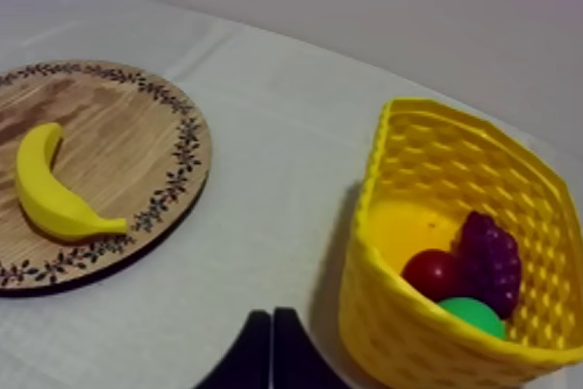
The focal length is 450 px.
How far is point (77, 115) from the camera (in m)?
0.396
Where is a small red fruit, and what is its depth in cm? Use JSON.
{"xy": [429, 273], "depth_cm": 31.1}
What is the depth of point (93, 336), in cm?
26.0
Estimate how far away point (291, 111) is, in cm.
47.1
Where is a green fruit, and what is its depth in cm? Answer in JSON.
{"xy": [482, 312], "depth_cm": 27.2}
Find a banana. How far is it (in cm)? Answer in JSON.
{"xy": [58, 210], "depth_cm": 27.8}
